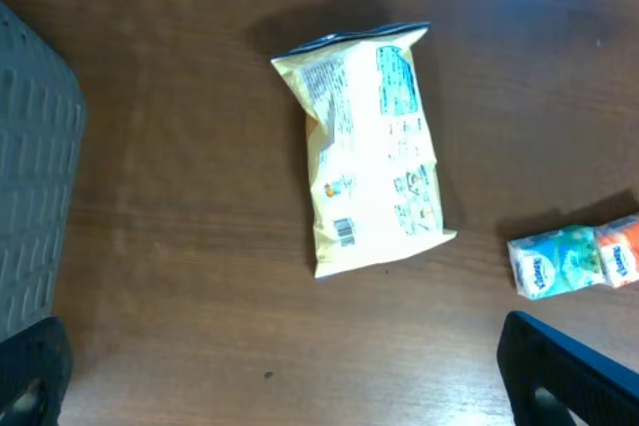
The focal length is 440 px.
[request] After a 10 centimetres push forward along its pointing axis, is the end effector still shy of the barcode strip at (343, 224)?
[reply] yes
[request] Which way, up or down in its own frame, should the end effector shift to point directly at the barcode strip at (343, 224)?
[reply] down
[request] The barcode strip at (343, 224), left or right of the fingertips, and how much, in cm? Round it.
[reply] right: 5 centimetres
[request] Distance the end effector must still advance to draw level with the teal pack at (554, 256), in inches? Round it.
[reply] approximately 10 inches
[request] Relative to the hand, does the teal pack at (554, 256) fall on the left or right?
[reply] right
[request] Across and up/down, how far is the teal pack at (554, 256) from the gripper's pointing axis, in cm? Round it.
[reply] right: 24 centimetres, then down: 16 centimetres
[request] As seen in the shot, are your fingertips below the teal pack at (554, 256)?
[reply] yes
